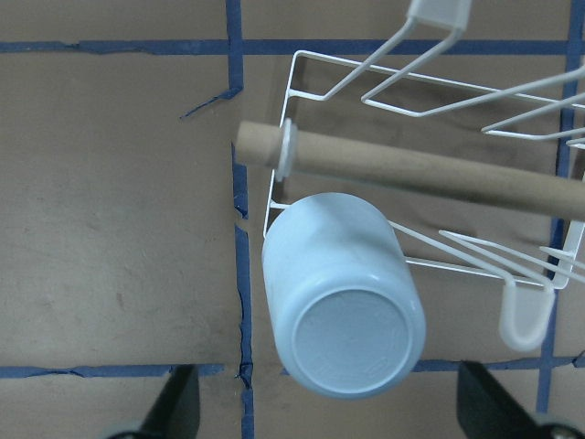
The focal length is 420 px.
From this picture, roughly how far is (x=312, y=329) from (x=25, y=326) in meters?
0.274

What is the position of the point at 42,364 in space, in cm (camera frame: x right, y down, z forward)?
(-19.8, 11.4, 32.6)

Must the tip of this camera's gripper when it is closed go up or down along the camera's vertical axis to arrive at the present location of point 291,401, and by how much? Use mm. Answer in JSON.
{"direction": "down", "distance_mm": 86}

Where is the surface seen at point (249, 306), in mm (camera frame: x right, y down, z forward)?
(-36, 69, 322)

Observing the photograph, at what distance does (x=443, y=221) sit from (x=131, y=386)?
27.2cm

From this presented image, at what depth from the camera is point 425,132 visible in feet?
0.992

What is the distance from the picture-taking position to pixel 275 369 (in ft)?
1.086

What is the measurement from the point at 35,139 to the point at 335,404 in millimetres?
300

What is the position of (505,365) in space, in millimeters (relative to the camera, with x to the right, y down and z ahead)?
(166, 118, 335)

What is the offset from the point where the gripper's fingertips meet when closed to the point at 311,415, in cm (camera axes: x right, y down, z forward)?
(0.0, 9.9, 17.9)

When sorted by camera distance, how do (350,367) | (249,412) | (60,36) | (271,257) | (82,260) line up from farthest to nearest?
(249,412), (82,260), (60,36), (271,257), (350,367)

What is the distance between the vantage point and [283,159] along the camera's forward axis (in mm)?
128

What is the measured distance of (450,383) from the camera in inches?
13.26

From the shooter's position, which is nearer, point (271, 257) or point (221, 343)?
point (271, 257)

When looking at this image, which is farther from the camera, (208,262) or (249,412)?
(249,412)

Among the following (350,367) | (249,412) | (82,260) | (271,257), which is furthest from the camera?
(249,412)

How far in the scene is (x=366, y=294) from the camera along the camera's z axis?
15.1cm

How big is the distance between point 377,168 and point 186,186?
204 mm

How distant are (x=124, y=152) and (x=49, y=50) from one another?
83 mm

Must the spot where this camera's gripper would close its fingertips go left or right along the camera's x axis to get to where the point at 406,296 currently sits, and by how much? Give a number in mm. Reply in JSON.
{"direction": "right", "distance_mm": 29}

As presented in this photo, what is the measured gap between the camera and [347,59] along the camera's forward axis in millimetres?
290

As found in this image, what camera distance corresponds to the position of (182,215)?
1.014 ft

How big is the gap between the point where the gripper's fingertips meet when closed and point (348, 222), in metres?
0.064

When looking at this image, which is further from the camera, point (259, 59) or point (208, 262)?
point (208, 262)

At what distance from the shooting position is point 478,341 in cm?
33.1

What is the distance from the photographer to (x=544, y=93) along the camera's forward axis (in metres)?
0.300

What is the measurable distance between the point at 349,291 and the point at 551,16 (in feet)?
0.882
